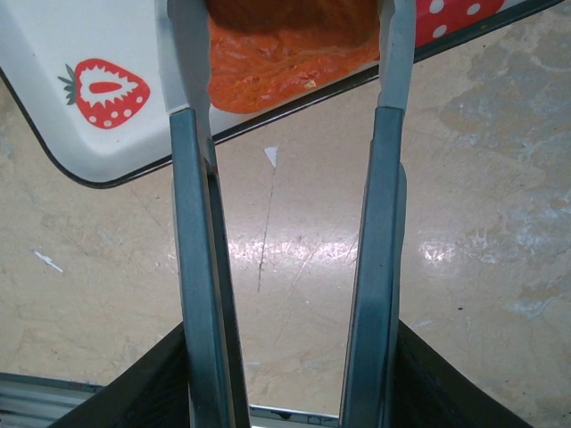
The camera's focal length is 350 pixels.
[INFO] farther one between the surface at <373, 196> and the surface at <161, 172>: surface at <161, 172>
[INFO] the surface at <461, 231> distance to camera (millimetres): 219
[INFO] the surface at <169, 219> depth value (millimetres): 269
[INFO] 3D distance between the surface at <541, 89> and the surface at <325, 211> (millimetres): 137
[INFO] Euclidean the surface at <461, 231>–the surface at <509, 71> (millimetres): 94
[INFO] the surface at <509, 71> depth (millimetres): 182
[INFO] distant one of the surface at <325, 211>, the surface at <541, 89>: surface at <325, 211>
